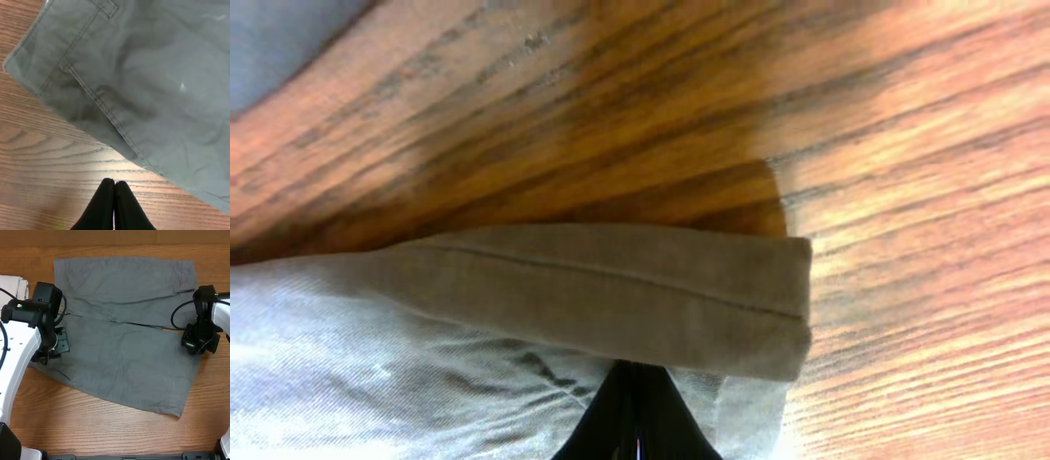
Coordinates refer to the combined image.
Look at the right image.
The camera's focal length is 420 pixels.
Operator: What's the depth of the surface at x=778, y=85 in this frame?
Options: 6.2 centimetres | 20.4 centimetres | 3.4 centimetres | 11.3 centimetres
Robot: 6.2 centimetres
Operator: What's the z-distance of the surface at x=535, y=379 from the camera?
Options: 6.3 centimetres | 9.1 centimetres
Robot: 9.1 centimetres
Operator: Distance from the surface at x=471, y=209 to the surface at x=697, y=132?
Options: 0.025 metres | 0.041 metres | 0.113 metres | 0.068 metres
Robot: 0.041 metres
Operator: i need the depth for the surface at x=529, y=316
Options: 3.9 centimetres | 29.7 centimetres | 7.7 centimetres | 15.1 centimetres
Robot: 7.7 centimetres
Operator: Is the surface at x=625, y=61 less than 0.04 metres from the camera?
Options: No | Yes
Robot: No
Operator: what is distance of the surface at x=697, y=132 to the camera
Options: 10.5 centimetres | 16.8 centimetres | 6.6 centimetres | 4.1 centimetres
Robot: 6.6 centimetres
